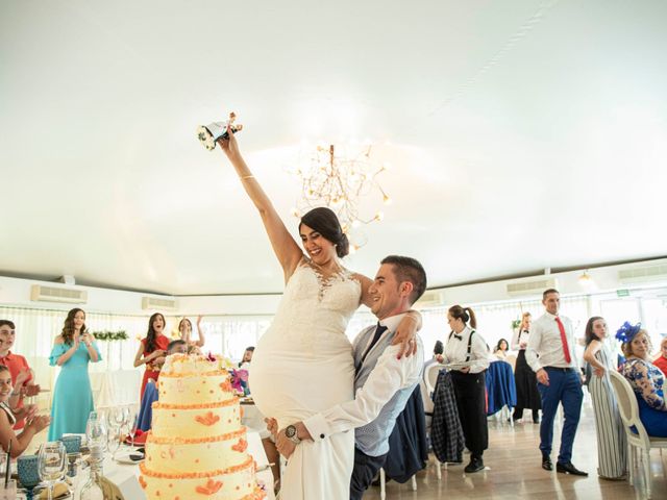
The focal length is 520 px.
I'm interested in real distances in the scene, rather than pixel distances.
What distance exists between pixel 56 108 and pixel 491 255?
8032mm

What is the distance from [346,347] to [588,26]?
8.85 feet

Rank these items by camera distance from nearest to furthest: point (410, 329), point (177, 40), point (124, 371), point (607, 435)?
point (410, 329), point (177, 40), point (607, 435), point (124, 371)

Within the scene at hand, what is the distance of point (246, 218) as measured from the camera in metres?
8.21

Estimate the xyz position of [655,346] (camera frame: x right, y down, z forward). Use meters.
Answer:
(6.18, 1.85, 9.98)

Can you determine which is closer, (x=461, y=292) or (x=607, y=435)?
(x=607, y=435)

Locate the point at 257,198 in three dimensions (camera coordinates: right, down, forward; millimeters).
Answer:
(-297, -203, 2041)

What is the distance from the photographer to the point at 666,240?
27.5 ft

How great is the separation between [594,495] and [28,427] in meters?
3.80

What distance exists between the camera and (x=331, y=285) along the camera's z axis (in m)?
1.94

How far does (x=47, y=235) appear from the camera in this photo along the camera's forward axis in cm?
782

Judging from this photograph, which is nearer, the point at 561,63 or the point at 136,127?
the point at 561,63

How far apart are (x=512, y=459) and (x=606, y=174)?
3.46m

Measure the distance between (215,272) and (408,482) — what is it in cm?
781

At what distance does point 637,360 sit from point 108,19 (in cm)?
436

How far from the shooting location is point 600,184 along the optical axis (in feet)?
21.2

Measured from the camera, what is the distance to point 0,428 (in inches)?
84.7

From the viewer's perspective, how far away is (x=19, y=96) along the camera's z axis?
3.79 meters

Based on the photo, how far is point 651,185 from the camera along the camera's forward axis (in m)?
6.41

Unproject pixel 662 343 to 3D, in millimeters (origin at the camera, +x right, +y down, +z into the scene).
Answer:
(2762, 784, 4363)

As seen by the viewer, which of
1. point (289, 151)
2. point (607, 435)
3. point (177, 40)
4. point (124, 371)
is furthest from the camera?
point (124, 371)

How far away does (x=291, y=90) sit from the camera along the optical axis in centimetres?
411

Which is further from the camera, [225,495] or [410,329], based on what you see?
[410,329]
